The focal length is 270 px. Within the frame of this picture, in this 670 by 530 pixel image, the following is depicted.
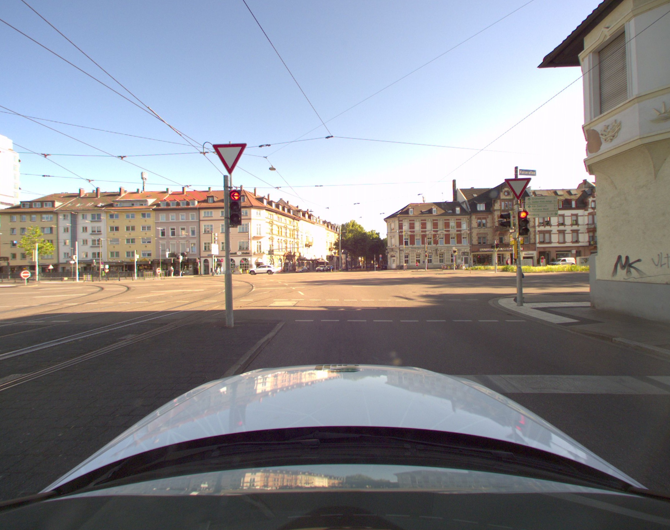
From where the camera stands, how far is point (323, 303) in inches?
389

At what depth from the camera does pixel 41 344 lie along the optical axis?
16.9 feet

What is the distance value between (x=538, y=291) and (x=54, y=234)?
3323 inches

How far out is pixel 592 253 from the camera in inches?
304

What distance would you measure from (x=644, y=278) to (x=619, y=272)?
57cm

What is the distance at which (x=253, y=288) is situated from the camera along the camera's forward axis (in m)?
16.4

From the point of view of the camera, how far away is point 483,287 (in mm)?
15151

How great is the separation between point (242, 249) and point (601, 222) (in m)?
57.5

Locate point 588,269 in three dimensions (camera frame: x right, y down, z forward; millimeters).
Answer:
(7303, 110, 7790)

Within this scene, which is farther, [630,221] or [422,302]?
[422,302]

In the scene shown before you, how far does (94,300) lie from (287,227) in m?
58.4

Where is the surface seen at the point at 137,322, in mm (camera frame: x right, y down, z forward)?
(-5126, 1468, 6987)

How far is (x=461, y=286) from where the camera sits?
15.5 meters

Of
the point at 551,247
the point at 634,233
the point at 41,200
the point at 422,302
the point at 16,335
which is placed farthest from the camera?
the point at 41,200

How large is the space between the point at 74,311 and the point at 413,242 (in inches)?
2172

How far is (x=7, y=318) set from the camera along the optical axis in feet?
26.2

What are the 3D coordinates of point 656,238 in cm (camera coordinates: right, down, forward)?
(733, -60, 617)

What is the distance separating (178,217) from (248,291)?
53.5 metres

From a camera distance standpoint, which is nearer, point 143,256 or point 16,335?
point 16,335

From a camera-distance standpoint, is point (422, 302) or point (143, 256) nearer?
point (422, 302)

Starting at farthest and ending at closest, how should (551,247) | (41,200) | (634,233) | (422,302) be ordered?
1. (41,200)
2. (551,247)
3. (422,302)
4. (634,233)

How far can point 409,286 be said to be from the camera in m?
16.5

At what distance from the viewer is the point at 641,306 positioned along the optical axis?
6.46 metres
